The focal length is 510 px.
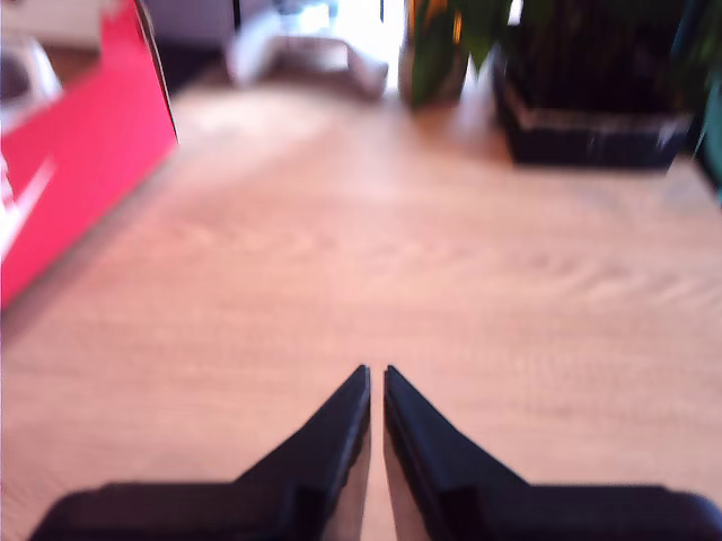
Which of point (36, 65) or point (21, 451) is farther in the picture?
point (36, 65)

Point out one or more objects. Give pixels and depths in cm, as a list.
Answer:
- shoebox wall [79, 169]: 31.2 cm

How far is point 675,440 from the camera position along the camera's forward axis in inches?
9.06

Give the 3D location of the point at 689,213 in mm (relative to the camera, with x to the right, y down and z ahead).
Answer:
(221, -39, 354)

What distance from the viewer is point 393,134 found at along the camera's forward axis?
435 mm

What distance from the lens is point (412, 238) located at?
0.333 m

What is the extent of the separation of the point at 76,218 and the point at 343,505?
29.8 centimetres

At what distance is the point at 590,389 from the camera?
0.249m

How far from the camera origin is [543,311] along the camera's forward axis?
11.27 inches

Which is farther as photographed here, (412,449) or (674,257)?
(674,257)

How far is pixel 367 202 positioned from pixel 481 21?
146mm

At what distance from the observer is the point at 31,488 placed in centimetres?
21.2

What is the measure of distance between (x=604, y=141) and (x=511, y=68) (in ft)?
0.312

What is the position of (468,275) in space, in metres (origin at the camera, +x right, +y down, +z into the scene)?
(0.061, 0.003, 0.308)

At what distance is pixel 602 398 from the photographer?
24.6 cm

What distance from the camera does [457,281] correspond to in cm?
30.3

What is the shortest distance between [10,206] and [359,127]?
0.265 meters

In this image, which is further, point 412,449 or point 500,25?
point 500,25
